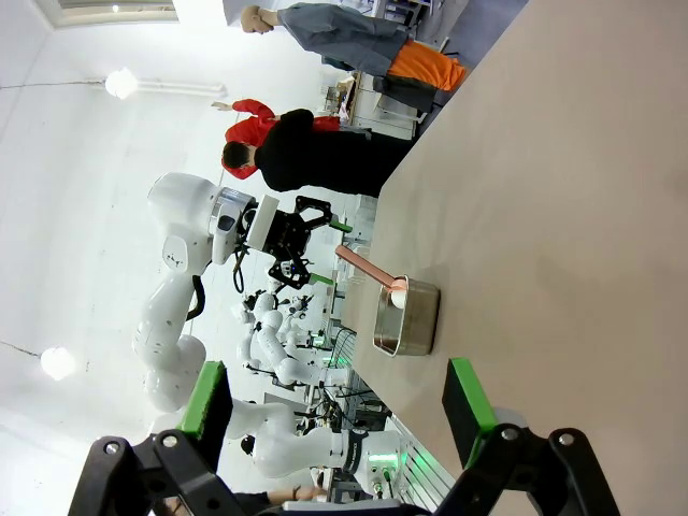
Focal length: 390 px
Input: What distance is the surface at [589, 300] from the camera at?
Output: ~0.8 feet
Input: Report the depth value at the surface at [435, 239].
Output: ~2.1 feet
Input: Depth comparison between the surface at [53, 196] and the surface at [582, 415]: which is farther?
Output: the surface at [53, 196]
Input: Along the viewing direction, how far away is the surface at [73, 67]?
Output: ~11.3 feet
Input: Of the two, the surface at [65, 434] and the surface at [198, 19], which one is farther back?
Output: the surface at [65, 434]
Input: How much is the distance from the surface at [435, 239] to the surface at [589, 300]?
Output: ~1.3 feet
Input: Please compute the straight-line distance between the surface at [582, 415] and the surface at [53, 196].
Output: ~16.0 feet
